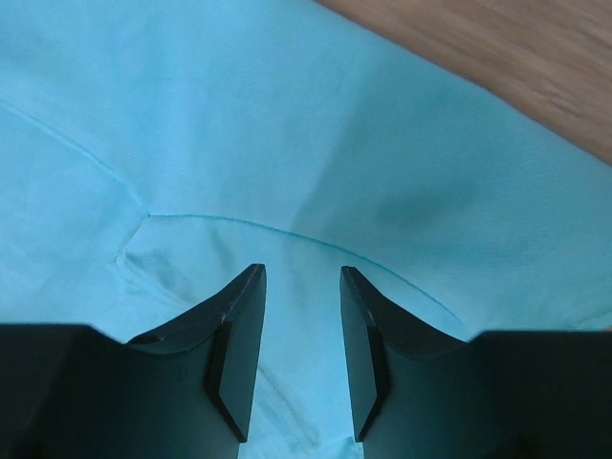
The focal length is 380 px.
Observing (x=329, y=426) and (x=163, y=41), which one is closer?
(x=163, y=41)

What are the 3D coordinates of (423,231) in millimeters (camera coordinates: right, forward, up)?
(51, 166, -1)

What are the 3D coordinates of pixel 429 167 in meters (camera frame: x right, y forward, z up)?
(0.052, 0.159, 0.026)

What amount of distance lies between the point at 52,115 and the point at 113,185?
0.049 metres

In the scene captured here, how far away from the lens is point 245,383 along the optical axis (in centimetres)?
10.8

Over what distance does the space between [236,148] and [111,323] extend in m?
0.147

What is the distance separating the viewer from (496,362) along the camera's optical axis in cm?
3.5

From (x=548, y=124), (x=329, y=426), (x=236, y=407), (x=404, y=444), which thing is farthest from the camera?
(x=329, y=426)

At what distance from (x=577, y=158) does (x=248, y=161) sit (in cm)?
13.8

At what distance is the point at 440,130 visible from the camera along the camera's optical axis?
155mm

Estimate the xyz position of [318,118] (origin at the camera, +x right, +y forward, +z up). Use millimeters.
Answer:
(5, 166, 49)

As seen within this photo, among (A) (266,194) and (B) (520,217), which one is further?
(A) (266,194)

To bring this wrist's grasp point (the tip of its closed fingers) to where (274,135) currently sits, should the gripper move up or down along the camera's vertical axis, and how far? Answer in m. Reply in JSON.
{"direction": "up", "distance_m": 0.061}

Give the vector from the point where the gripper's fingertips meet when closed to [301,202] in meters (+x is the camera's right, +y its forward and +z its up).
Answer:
(0.000, 0.032, 0.031)

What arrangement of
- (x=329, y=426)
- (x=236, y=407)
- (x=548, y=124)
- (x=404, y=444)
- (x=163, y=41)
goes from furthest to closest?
1. (x=329, y=426)
2. (x=163, y=41)
3. (x=548, y=124)
4. (x=236, y=407)
5. (x=404, y=444)

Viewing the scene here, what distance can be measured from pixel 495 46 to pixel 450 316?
0.117m

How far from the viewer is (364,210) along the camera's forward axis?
0.570 ft

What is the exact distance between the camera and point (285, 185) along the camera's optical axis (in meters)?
0.180

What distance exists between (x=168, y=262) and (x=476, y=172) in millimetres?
155

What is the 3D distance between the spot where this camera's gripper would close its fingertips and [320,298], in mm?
50

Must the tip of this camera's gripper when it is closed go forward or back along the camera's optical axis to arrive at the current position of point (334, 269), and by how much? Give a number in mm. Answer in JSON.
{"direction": "forward", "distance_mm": 39}

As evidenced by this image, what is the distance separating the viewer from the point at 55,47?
0.611 feet

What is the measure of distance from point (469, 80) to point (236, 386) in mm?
139

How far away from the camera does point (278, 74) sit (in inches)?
6.47

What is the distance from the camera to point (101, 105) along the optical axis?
7.50 inches

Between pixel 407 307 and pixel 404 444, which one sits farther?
pixel 407 307

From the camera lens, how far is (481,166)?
0.498 ft
